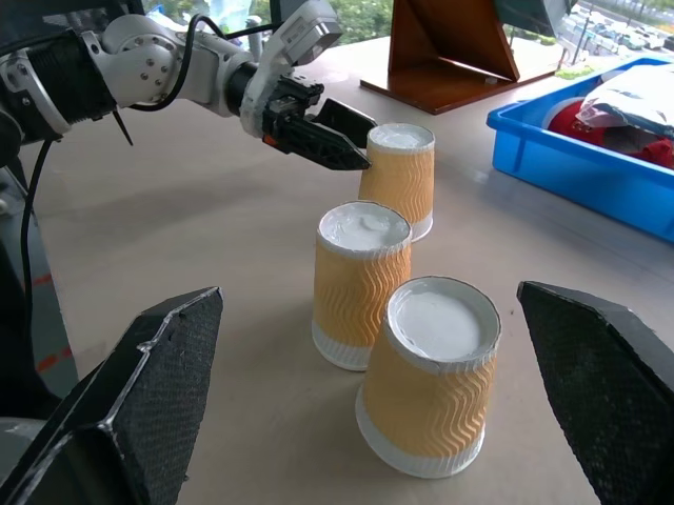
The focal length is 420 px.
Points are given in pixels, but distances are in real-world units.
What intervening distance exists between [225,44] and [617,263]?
36.9 cm

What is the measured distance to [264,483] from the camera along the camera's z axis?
0.215 m

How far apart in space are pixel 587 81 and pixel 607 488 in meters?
0.553

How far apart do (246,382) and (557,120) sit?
40.8 cm

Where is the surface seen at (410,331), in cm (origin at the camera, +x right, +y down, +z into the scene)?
(3.5, 3.5, 18.4)

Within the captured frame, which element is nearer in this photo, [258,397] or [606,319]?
[606,319]

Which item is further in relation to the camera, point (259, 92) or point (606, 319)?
point (259, 92)

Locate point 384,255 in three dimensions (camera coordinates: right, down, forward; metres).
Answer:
(0.029, 0.001, 0.220)

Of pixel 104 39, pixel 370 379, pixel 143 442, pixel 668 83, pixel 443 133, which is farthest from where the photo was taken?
pixel 443 133

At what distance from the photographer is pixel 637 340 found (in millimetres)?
66

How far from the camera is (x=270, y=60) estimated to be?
12.31 inches

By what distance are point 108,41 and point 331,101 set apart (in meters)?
0.177

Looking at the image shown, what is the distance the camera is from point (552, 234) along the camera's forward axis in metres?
0.372

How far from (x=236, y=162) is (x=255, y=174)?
3.7 cm

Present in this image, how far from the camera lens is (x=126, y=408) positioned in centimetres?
6.0

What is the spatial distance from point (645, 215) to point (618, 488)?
1.232 feet

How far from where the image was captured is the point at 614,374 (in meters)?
0.068

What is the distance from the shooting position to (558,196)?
1.364ft

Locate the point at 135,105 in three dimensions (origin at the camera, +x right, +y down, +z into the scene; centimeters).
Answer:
(-16.3, -12.3, 34.4)

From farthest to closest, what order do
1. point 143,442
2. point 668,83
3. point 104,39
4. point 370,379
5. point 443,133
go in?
point 443,133, point 668,83, point 104,39, point 370,379, point 143,442

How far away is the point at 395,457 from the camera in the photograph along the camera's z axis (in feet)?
0.691

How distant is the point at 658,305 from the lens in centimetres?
30.1

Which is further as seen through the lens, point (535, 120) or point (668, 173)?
point (535, 120)
